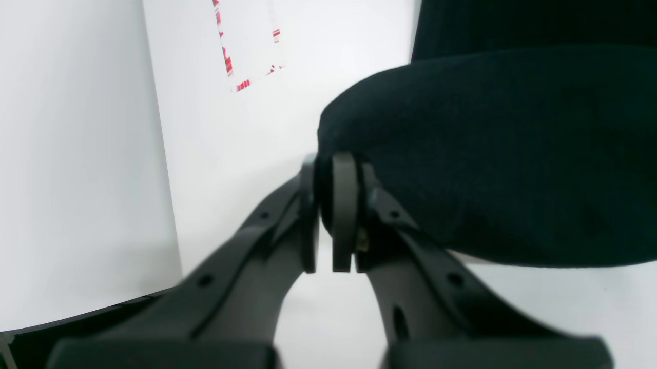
The estimated depth of the spot at pixel (144, 269) from the camera is 18.0 inches.
Looking at the spot at pixel (33, 230) and the spot at pixel (640, 330), what sits nearer the lens is the spot at pixel (640, 330).
In this image, the depth of the spot at pixel (293, 82) is roughly 12.2 inches.
Seen from the camera, the spot at pixel (617, 279) lies at a depth of 6.4 inches.
The distance from the spot at pixel (293, 82) to the spot at pixel (617, 279) is 12.2 inches.
The camera depth at the spot at pixel (335, 315) is 10.5 inches.
Measured from the camera, the spot at pixel (179, 117) is 16.4 inches away.
